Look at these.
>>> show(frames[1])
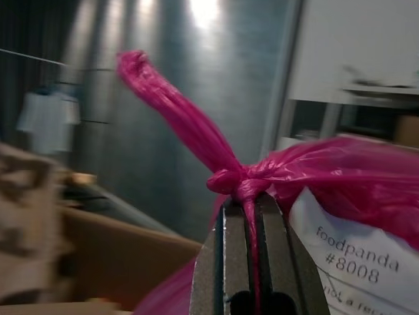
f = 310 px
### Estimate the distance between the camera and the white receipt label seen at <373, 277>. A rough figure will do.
112 mm.

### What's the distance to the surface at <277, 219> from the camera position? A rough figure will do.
84 mm.

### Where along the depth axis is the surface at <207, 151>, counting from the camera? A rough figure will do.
108 mm.

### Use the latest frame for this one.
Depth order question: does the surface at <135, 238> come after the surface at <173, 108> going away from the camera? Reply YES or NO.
YES.

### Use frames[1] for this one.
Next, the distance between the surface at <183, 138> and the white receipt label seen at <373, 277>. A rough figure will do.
86 mm.

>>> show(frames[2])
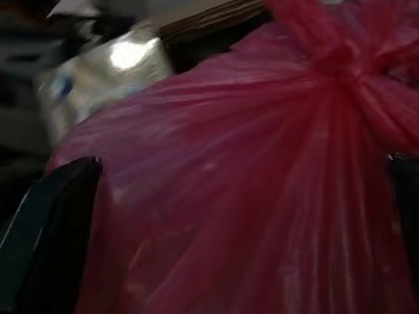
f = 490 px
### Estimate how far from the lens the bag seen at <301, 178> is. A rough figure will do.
109 mm.

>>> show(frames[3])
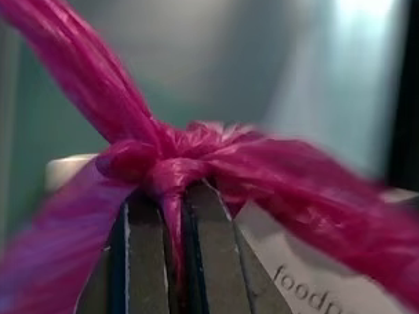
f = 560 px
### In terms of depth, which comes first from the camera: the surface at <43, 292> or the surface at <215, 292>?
The surface at <215, 292>.

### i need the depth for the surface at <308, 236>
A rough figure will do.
122 mm.

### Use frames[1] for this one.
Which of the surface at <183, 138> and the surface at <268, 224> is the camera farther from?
The surface at <183, 138>.

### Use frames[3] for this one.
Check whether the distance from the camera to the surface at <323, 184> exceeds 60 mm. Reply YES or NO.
YES.

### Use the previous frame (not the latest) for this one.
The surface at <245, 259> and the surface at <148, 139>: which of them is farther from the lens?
The surface at <148, 139>.

